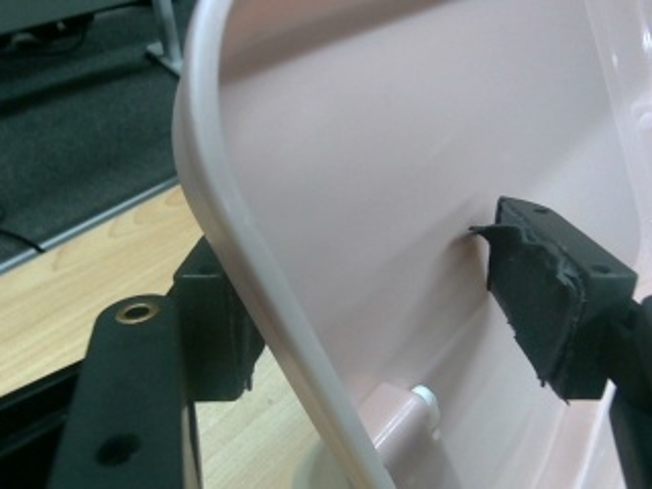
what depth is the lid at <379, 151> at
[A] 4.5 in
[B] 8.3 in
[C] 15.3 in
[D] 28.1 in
[A] 4.5 in
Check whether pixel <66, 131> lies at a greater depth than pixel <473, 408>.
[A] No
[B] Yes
[B] Yes
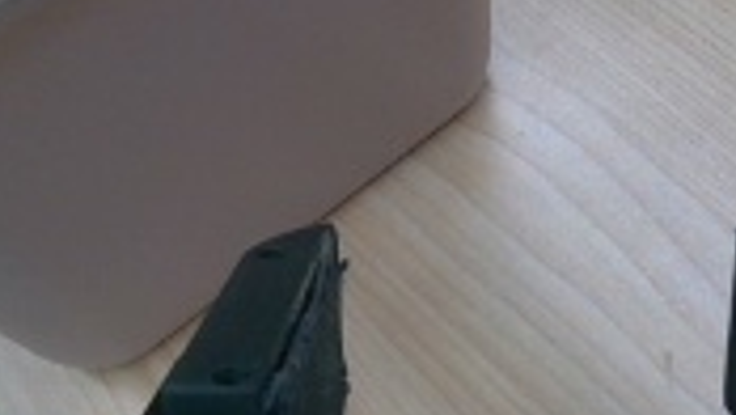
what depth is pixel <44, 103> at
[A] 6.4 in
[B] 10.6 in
[A] 6.4 in
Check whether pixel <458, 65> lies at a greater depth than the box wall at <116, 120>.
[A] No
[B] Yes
[B] Yes
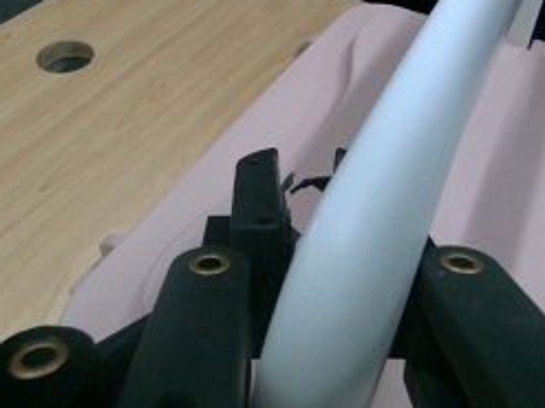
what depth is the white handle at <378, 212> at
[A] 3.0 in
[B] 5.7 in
[A] 3.0 in
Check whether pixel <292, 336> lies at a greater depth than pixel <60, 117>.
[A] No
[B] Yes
[A] No
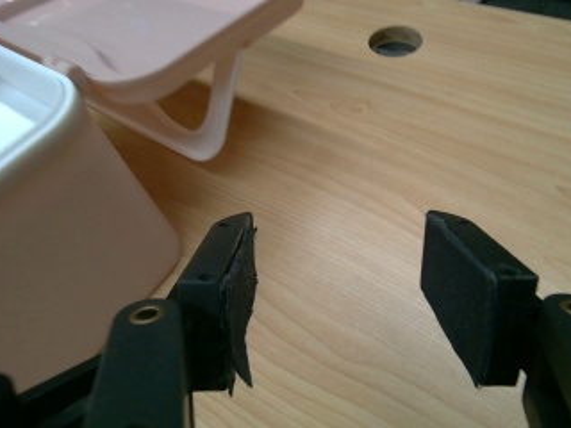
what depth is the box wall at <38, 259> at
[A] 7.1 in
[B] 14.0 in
[A] 7.1 in
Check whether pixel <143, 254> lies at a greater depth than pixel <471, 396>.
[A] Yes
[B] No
[A] Yes
